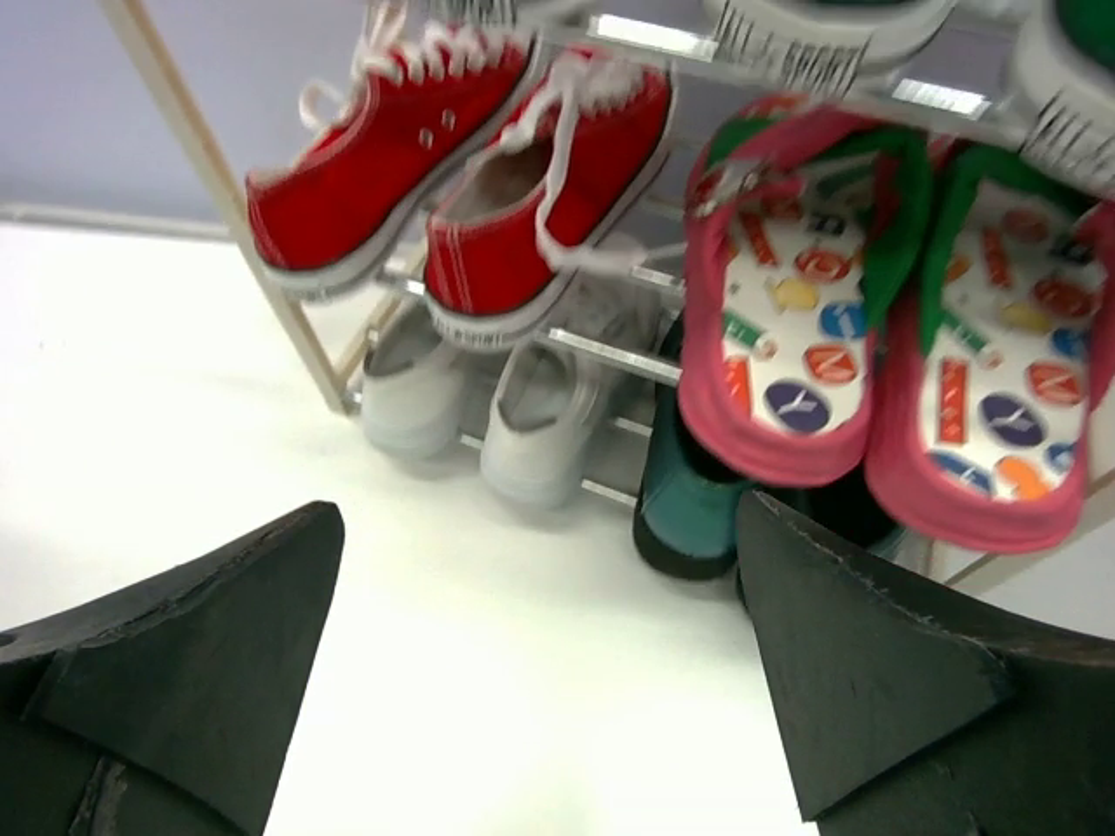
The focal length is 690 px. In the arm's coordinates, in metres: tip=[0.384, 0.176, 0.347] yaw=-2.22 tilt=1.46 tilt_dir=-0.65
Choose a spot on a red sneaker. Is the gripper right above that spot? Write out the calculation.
Red sneaker: pixel (431, 100)
Going straight down, the gripper lands at: (570, 751)
Gap right in the picture: about -0.061 m
Gap up in the picture: about 0.265 m
Picture right, in the arm's axes = (cos(yaw), sin(yaw)) = (cos(-2.22), sin(-2.22)) = (-0.605, -0.797)
Picture up, in the arm's axes = (-sin(yaw), cos(yaw)) = (0.797, -0.605)
Move = gap right * picture right + gap up * picture up = -0.061 * (-0.605, -0.797) + 0.265 * (0.797, -0.605) = (0.248, -0.112) m
Goal = tip + move = (0.384, 0.176) + (0.248, -0.112) = (0.632, 0.064) m
Distance to move = sqrt(0.248^2 + (-0.112)^2) = 0.272 m
Lined up (within 0.02 m)? 0.272 >= 0.02, so no
